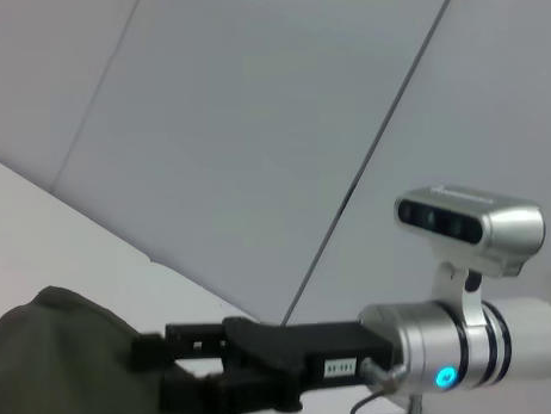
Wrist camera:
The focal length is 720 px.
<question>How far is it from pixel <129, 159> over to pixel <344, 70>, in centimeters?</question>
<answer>Around 30.6 centimeters, point to point.</answer>
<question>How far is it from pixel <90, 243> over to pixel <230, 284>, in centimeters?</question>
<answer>Around 18.0 centimeters, point to point.</answer>
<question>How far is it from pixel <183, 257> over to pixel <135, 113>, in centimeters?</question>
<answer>Around 20.3 centimeters, point to point.</answer>
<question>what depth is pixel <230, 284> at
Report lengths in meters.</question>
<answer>0.905 meters.</answer>
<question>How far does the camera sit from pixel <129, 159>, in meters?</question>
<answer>That's 0.958 meters.</answer>
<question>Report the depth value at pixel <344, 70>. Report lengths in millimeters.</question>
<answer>About 869 millimeters from the camera.</answer>
